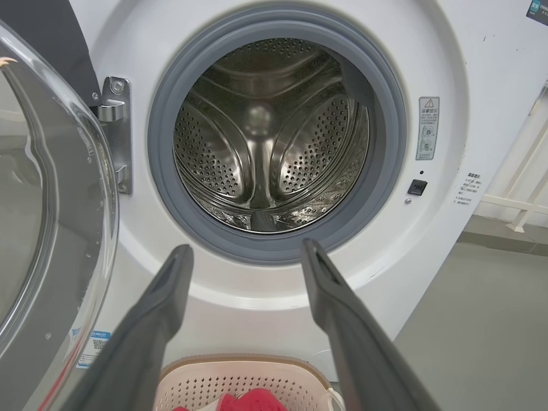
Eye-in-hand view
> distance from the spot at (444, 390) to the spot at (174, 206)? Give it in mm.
approx. 694 millimetres
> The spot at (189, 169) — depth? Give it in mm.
approx. 657 millimetres
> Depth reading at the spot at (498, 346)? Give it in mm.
approx. 796 millimetres
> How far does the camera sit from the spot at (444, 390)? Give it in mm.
approx. 626 millimetres
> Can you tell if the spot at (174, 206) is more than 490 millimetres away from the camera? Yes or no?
no
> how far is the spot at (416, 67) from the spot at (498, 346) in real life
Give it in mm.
approx. 858 millimetres
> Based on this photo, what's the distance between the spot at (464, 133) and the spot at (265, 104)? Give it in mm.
approx. 381 millimetres
